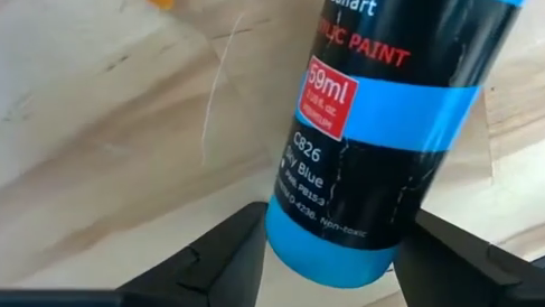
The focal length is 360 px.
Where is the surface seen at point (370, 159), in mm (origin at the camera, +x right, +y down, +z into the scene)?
(19, 1, 69)

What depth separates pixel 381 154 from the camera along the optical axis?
0.068 meters

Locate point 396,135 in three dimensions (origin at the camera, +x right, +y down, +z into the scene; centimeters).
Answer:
(2.3, -0.3, 6.6)

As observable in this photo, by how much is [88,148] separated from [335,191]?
0.054m

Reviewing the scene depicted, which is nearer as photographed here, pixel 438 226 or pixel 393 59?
pixel 393 59

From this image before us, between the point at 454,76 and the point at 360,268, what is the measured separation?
45 mm

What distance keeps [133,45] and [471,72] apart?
0.209 feet

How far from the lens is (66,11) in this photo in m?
0.068

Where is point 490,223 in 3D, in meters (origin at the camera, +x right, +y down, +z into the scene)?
(0.067, 0.021, 0.106)

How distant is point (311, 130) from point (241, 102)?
0.056 feet

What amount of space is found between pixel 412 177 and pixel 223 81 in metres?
0.044

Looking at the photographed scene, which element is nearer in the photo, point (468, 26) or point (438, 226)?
point (468, 26)

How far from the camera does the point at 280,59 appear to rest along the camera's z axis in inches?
2.98

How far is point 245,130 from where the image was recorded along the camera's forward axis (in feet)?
0.272

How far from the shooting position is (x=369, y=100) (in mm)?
65

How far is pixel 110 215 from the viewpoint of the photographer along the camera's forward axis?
9.2 centimetres

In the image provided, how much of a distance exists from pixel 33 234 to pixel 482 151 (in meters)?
0.116

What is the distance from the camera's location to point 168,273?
0.210 ft

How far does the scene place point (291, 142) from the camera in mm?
81

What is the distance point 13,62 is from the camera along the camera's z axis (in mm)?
71

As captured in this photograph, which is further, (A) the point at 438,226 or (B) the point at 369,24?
(A) the point at 438,226
